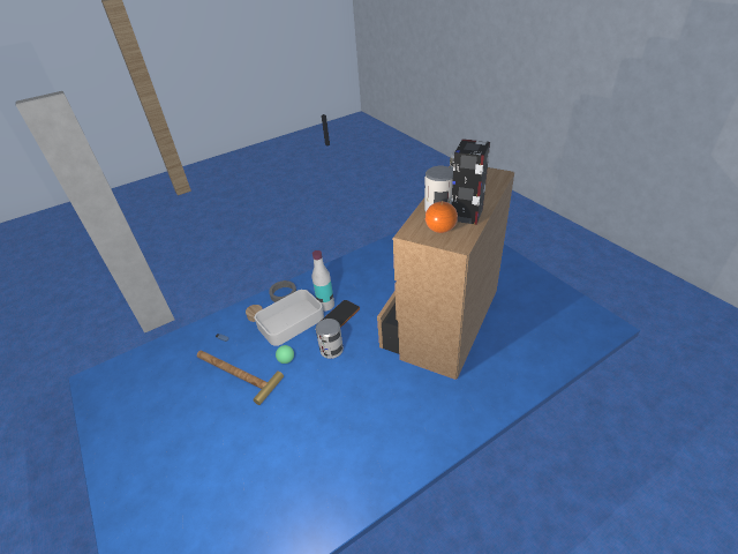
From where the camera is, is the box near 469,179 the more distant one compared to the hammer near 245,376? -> No
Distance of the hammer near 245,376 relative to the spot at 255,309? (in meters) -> 0.28 metres
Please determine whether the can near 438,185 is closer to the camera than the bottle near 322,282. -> Yes
